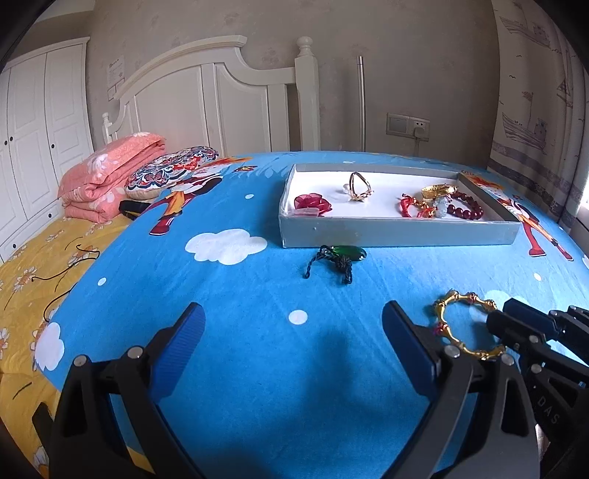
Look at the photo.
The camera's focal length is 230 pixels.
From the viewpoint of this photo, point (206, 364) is 119 millimetres away.
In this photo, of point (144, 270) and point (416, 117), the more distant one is point (416, 117).
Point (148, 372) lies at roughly 59 millimetres from the camera.
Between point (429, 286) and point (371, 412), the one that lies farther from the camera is point (429, 286).
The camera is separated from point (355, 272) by 181 millimetres.
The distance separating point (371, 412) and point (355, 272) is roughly 112 millimetres.
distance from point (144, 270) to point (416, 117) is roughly 937 millimetres
